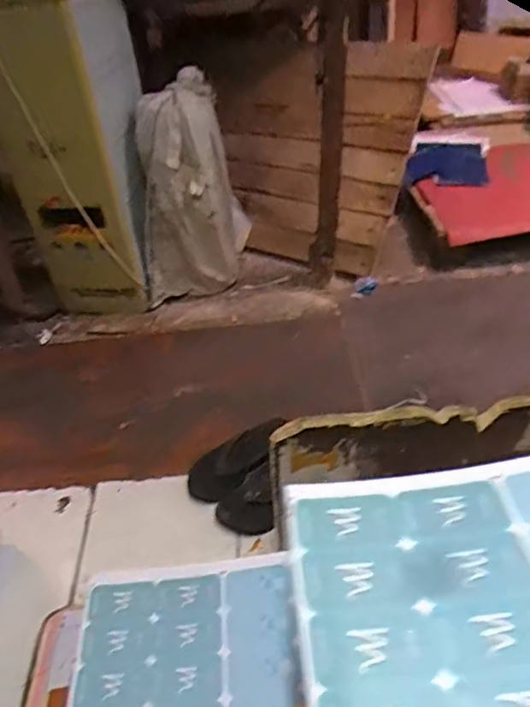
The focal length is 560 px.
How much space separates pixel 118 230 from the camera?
5.011 ft

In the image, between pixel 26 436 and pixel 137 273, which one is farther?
pixel 137 273

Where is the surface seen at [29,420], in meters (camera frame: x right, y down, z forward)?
(-0.622, 0.177, 1.475)

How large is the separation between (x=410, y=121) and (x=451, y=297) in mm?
518

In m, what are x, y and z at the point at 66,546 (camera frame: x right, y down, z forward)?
(-0.386, 0.374, 1.083)

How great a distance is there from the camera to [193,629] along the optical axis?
2.533 feet

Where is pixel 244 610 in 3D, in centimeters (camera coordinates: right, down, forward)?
(-2.9, 36.0, 78.2)

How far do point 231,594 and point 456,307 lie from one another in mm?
1061

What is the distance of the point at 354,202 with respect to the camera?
1602 millimetres

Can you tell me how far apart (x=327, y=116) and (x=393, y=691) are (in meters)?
1.337

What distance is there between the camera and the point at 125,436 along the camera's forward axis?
1344 mm

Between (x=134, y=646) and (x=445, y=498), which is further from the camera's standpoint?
(x=134, y=646)

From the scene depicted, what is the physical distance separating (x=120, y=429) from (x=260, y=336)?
0.455 meters

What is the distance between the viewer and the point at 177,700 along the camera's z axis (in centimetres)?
71.1

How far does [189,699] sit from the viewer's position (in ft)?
2.331

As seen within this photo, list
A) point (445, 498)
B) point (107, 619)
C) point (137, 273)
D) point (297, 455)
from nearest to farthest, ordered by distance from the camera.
1. point (445, 498)
2. point (297, 455)
3. point (107, 619)
4. point (137, 273)

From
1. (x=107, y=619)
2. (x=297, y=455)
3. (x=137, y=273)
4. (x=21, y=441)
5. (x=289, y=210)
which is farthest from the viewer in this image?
(x=289, y=210)

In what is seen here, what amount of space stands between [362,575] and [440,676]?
3.60 inches

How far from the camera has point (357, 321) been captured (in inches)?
62.91

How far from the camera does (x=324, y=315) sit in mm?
1612

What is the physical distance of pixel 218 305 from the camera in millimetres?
1708

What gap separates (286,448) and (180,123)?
1022mm

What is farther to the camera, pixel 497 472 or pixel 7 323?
pixel 7 323
